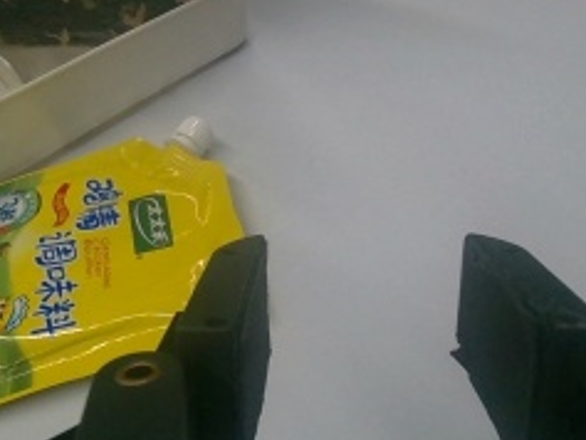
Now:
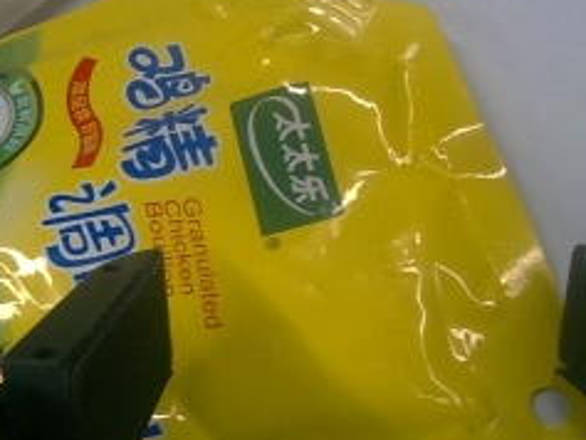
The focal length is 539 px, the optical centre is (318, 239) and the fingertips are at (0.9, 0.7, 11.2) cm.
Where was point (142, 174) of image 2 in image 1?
[84, 228]
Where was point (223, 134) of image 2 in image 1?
[123, 213]
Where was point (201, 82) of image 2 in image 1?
[119, 194]
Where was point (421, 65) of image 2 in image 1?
[215, 187]
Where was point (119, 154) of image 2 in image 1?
[75, 220]
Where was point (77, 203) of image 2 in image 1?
[52, 239]
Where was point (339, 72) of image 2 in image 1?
[182, 189]
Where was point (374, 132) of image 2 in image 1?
[193, 212]
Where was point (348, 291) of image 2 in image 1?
[169, 274]
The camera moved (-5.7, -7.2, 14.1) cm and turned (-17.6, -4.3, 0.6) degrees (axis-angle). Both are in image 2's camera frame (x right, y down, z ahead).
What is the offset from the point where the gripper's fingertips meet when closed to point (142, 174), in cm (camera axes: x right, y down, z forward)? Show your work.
Match in image 1: (84, 228)
Lens distortion: small
Without the rotation = (84, 228) rotated by (17.6, 4.3, -0.6) degrees = (119, 61)
Shift in y = 61 - 174 = -113 px
Pixels from centre = 61 - 239 = -178 px
Depth = (focal length · move down - pixels from centre · move ahead) / shift = (539 · (-7.2) - (-178) · 14.1) / (-113) = (-3880.8 - (-2509.8)) / (-113) = -1371 / (-113) = 12.1 cm
Right of the camera = (x - centre x) · depth / focal length = (142 - 318) · 12.1 / 539 = -4.0 cm
Down from the camera = (y - centre y) · depth / focal length = (174 - 239) · 12.1 / 539 = -1.5 cm
From the fingertips = (right, down, depth) - fingertips = (-4.0, -1.5, 12.1) - (0.9, 0.7, 11.2) = (-4.9, -2.2, 0.9) cm
If I closed now, would that point be between the fingertips? maybe
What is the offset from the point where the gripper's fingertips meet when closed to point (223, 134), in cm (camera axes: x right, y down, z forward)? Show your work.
Match in image 1: (123, 213)
Lens distortion: small
Without the rotation = (123, 213) rotated by (17.6, 4.3, -0.6) degrees = (156, 44)
Shift in y = 44 - 134 = -90 px
Pixels from centre = 44 - 239 = -195 px
Depth = (focal length · move down - pixels from centre · move ahead) / shift = (539 · (-7.2) - (-195) · 14.1) / (-90) = (-3880.8 - (-2749.5)) / (-90) = -1131.3 / (-90) = 12.6 cm
Right of the camera = (x - centre x) · depth / focal length = (223 - 318) · 12.6 / 539 = -2.2 cm
Down from the camera = (y - centre y) · depth / focal length = (134 - 239) · 12.6 / 539 = -2.5 cm
From the fingertips = (right, down, depth) - fingertips = (-2.2, -2.5, 12.6) - (0.9, 0.7, 11.2) = (-3.1, -3.2, 1.4) cm
If I closed now, would that point be between the fingertips? no
